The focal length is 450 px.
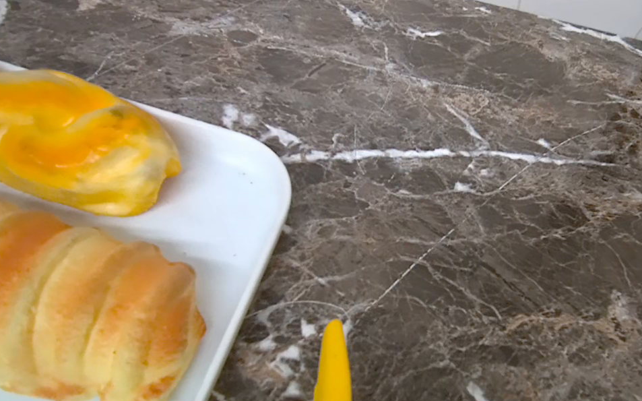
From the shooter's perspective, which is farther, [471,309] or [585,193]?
[585,193]

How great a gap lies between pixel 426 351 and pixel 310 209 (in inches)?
3.25

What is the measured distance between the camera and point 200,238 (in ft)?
0.662

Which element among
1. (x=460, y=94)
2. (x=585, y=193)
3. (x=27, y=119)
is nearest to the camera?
(x=27, y=119)

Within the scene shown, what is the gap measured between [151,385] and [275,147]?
0.124m

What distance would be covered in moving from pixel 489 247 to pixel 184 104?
0.169 metres

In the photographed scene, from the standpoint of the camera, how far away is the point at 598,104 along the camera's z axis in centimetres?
29.1

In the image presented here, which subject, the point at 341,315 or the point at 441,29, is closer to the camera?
the point at 341,315

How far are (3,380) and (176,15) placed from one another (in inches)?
8.53

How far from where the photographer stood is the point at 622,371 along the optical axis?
0.168m

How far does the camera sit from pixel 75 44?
0.920ft

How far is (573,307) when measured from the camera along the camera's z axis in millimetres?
188

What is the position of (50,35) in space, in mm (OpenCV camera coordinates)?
(-136, -78, 283)

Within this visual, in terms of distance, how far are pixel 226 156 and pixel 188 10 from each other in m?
0.125

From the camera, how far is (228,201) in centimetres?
21.4

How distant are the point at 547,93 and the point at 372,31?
0.411 ft

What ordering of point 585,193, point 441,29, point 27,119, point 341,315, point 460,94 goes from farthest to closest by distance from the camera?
1. point 441,29
2. point 460,94
3. point 585,193
4. point 27,119
5. point 341,315

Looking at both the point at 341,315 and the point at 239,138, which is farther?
the point at 239,138

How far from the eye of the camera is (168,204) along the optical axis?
0.695 ft

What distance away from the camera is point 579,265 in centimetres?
20.3

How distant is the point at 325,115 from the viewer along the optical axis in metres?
0.260

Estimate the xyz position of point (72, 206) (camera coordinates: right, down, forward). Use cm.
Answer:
(-9.4, 0.4, 20.5)

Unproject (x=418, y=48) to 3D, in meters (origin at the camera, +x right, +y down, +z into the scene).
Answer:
(0.068, -0.095, 0.310)
